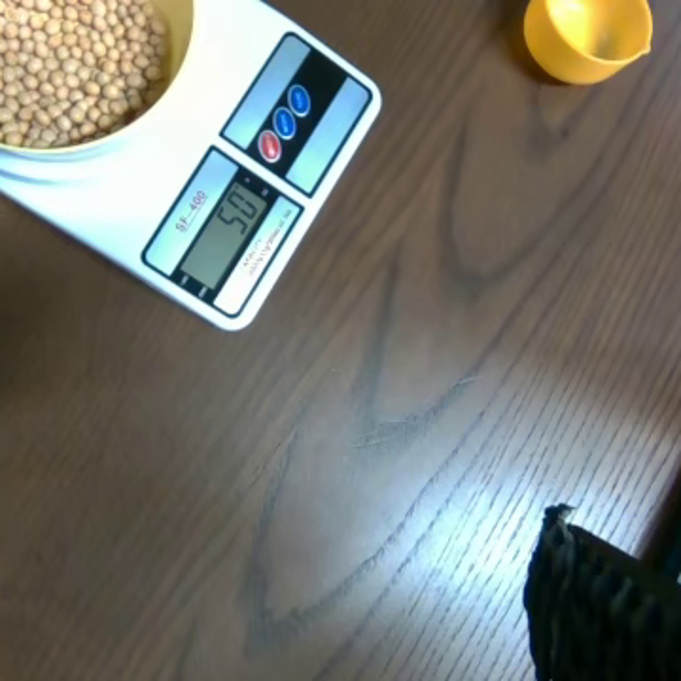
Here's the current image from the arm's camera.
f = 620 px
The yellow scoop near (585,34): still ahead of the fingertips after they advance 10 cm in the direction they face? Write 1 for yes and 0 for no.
1
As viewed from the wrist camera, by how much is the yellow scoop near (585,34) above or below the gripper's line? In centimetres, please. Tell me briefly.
7.6 cm up in the wrist view.
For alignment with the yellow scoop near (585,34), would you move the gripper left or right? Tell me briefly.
right
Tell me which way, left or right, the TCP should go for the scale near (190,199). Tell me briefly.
Left.
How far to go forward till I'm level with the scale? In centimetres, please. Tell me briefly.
About 22.7 cm.
